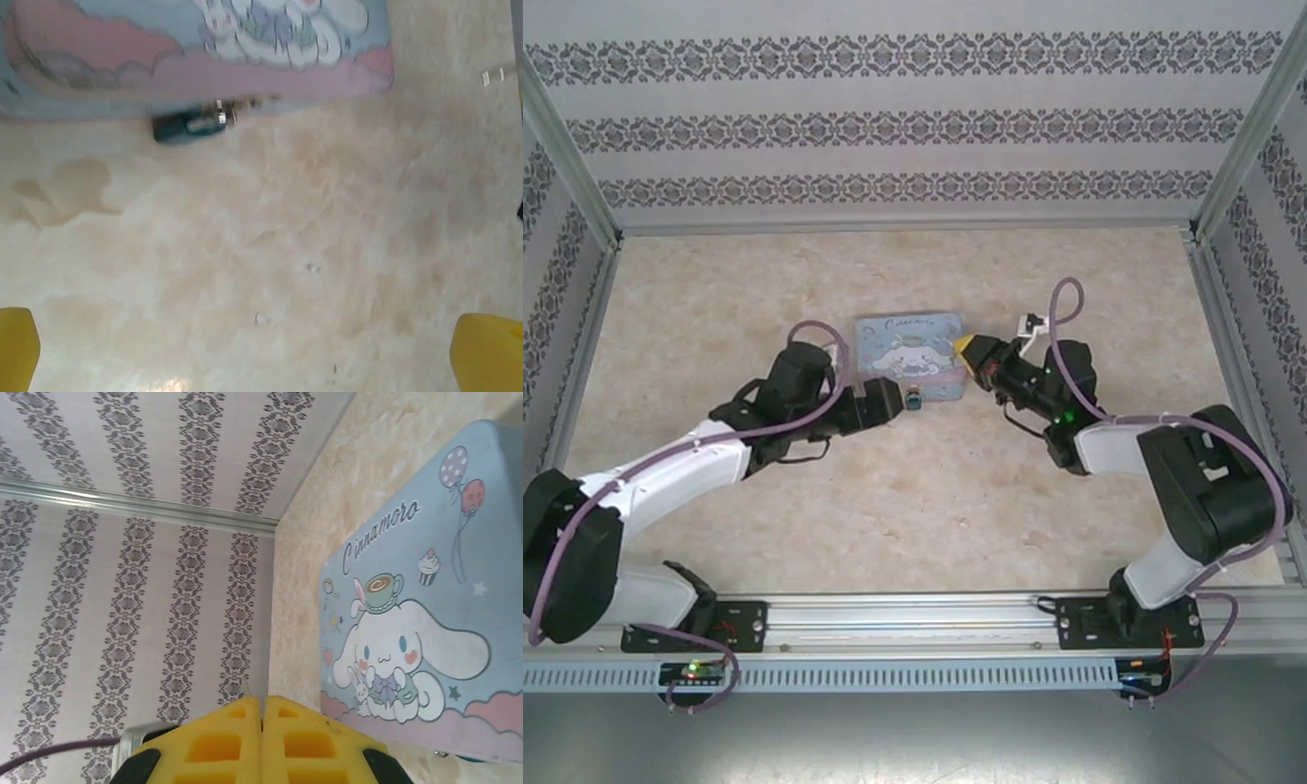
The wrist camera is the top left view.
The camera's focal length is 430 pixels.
alignment offset from the tool axis to the Cinnamoroll tin at pixel 65,23 ... left by 4.6 cm, up by 6.0 cm
the blurred padlock at pixel 189,122 side-to-side offset from the jaws ... left by 2.5 cm
gripper advance to level with the Cinnamoroll tin at pixel 65,23 ... 4.6 cm
up-down alignment to the blurred padlock at pixel 189,122, tool frame ... up by 1.1 cm
TCP to the blurred padlock at pixel 189,122 along tool axis ... 11.1 cm
